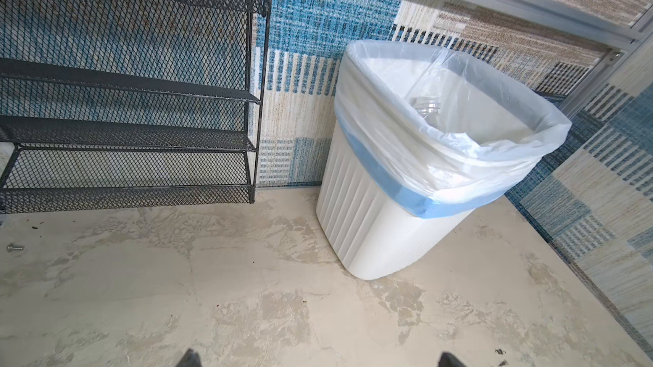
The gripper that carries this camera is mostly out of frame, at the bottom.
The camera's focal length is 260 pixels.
Prompt: left or right of the gripper, the bin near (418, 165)?
[a] right
[b] left
Response: a

Prompt: What left-right and up-down translation of the end effector aligns it with the rack near (116, 86), leaving depth alone?
[a] right 25.9 centimeters, up 8.1 centimeters
[b] left 25.9 centimeters, down 8.1 centimeters
[c] right 25.9 centimeters, down 8.1 centimeters
[d] left 25.9 centimeters, up 8.1 centimeters
Response: d

Prompt: Please estimate how far the bin lies ahead of the gripper tips along its pointing axis.
[a] 13.8 centimeters
[b] 19.5 centimeters
Response: b

